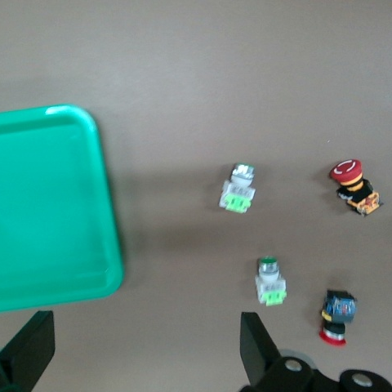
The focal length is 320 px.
Please tell me how far I should go up or down in the gripper frame to center on the green tray located at 104,204. Answer in centimeters.
=> Up 3.4 cm
Tell me which way, left or right, the TCP should go for the green tray located at 104,204.
=> Left
Give me the range from the camera to the green tray located at 104,204. Answer in centimeters.
=> 41.1 cm
